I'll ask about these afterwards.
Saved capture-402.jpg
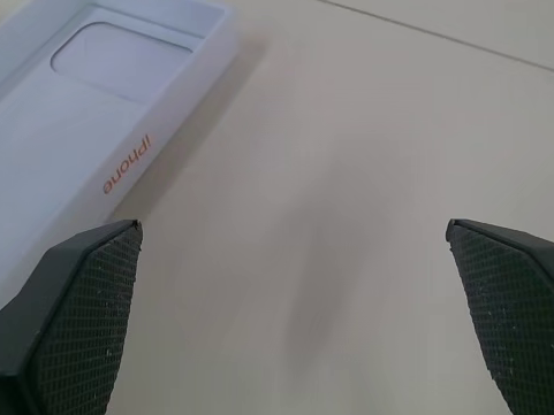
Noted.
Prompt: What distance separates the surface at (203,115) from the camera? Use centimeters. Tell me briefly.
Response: The surface at (203,115) sits about 22.2 centimeters away.

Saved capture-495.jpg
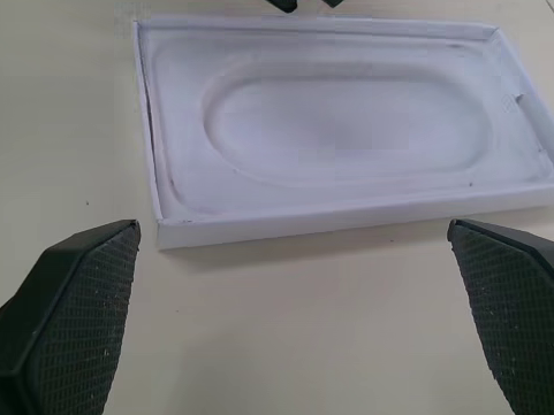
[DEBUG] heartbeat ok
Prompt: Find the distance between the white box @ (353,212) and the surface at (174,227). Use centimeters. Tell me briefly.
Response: The distance is about 6.8 centimeters.

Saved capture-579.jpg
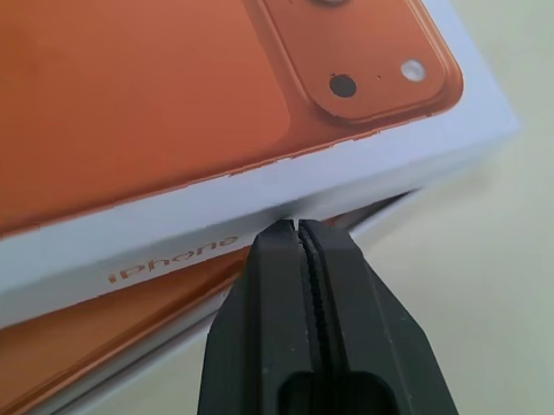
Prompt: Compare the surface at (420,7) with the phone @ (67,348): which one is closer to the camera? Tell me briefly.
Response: The phone @ (67,348) is in front.

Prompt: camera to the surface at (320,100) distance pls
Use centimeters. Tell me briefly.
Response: It's 10.4 centimeters away.

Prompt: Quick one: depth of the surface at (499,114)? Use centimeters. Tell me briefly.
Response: The depth is 11.5 centimeters.

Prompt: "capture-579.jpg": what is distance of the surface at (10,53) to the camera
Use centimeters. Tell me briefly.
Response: I'd estimate 9.2 centimeters.

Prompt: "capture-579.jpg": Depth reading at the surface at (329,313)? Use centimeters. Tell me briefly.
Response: Roughly 6.7 centimeters.

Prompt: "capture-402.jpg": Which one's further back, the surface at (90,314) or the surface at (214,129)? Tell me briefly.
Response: It's the surface at (214,129).

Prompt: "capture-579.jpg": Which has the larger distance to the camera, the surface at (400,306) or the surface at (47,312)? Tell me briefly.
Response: The surface at (47,312), by depth.

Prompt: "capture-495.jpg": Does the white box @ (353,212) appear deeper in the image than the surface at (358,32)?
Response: no

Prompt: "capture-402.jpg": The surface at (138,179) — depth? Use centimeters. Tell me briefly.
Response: 20.0 centimeters from the camera.

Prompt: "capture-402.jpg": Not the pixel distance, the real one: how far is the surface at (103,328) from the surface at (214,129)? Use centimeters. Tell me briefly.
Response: Close to 15.4 centimeters.

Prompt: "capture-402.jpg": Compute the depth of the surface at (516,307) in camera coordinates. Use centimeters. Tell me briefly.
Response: Roughly 7.8 centimeters.

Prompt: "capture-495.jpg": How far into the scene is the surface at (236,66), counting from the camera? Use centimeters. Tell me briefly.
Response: That's 20.2 centimeters.

